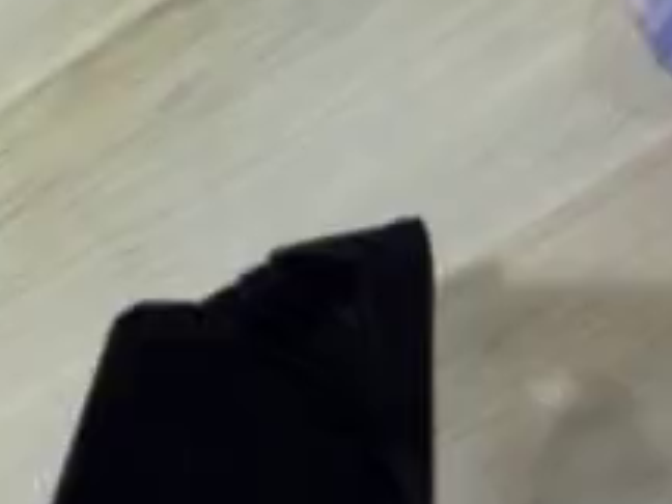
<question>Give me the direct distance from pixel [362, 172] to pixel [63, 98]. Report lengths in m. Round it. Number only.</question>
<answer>0.11</answer>
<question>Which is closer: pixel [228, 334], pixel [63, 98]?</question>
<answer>pixel [228, 334]</answer>
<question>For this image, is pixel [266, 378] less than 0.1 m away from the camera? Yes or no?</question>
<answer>No.</answer>
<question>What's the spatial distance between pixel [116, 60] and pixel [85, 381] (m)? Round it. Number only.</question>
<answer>0.11</answer>
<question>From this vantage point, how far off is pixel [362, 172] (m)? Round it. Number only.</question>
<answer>0.38</answer>
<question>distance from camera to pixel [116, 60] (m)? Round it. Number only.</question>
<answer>0.40</answer>
